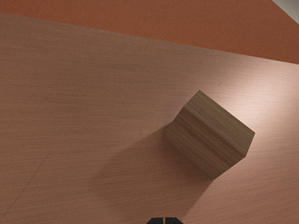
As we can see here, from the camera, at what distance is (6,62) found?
0.605ft

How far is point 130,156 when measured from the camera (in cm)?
17.1

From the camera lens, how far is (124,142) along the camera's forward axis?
178mm

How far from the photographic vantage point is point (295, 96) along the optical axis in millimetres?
341

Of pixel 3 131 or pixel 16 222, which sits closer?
pixel 16 222

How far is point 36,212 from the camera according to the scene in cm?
12.7

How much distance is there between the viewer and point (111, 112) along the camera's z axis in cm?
19.2

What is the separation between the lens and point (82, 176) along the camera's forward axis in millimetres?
149

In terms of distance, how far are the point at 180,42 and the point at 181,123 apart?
2148mm

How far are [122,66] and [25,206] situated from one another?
154 mm

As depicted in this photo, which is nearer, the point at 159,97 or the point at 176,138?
the point at 176,138

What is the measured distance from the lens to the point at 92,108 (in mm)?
187

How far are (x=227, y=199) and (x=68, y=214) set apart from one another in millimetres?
117

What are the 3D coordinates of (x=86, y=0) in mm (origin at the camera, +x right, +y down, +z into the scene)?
(-565, -998, 2036)

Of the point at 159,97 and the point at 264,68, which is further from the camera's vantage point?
the point at 264,68

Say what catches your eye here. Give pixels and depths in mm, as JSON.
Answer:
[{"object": "block", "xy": [209, 135], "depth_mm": 168}]

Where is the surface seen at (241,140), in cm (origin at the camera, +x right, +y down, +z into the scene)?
(6.7, 2.1, 16.7)

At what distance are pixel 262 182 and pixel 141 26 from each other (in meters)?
2.08
